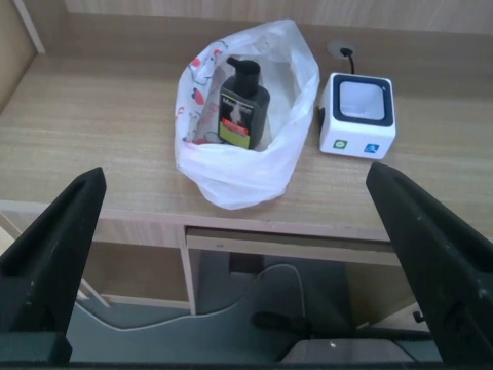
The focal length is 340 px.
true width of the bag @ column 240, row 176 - 188 millimetres.
